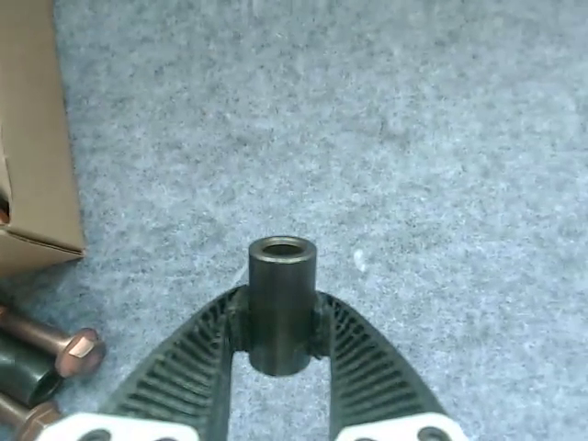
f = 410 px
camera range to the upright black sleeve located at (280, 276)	10.4 centimetres
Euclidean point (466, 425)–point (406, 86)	15.2 centimetres
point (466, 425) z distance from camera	16.7 centimetres
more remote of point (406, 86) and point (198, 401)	point (406, 86)
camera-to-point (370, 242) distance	18.5 centimetres
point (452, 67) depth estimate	20.3 centimetres
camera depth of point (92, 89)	21.1 centimetres
